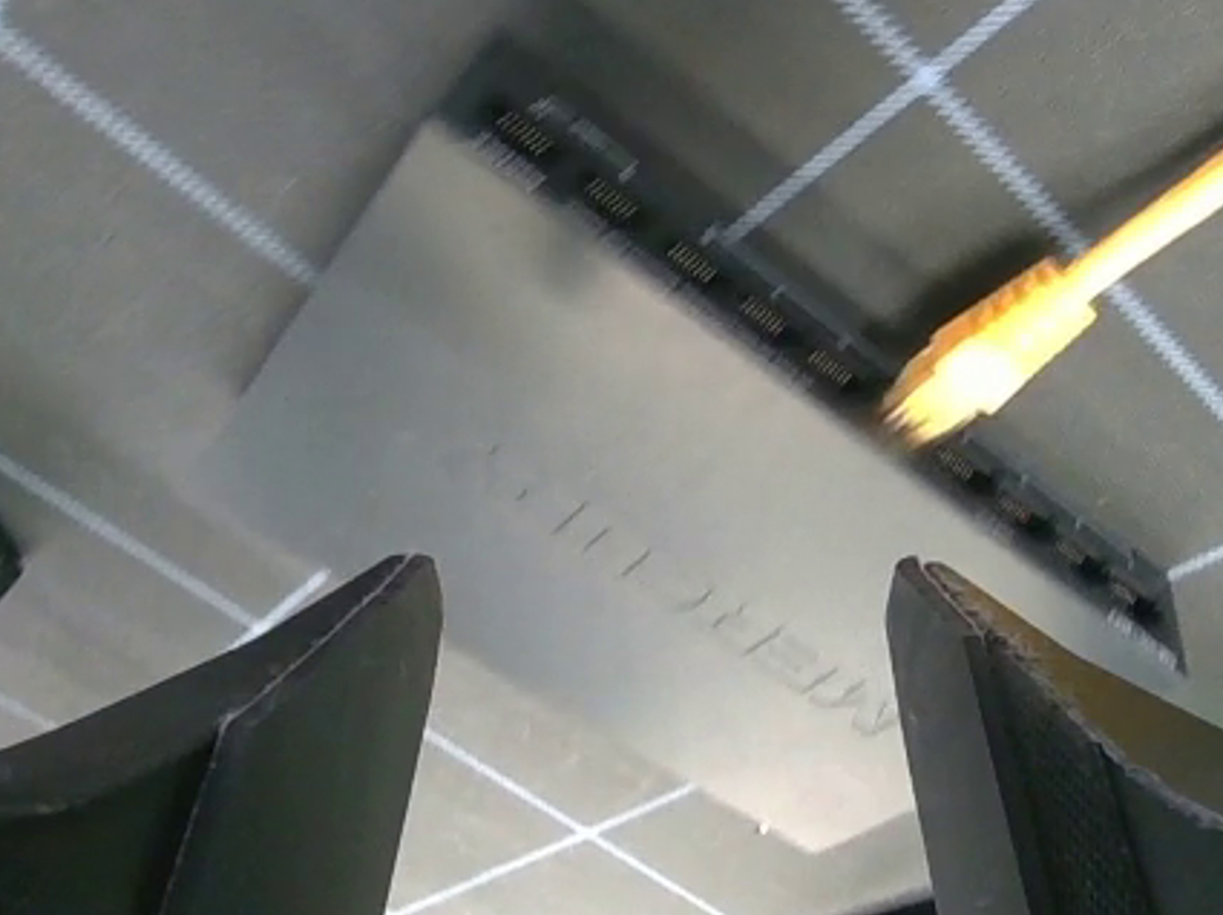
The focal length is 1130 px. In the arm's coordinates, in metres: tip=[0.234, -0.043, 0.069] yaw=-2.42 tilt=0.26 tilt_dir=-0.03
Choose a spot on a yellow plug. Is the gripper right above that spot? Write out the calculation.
Yellow plug: at (985, 355)
Spot straight below the gripper: (707, 412)
Error right in the picture ≈ 0.041 m
Error up in the picture ≈ 0.009 m
Picture right, in the arm's axes = (cos(yaw), sin(yaw)) = (cos(-2.42), sin(-2.42)) = (-0.751, -0.661)
Picture up, in the arm's axes = (-sin(yaw), cos(yaw)) = (0.661, -0.751)
Move = error right × picture right + error up × picture up = 0.041 × (-0.751, -0.661) + 0.009 × (0.661, -0.751) = (-0.025, -0.034) m
Target = tip + move = (0.234, -0.043) + (-0.025, -0.034) = (0.209, -0.077) m
Distance to move = √((-0.025)² + (-0.034)²) = 0.042 m
Lined up (within 0.02 m)? 0.042 ≥ 0.02, so no
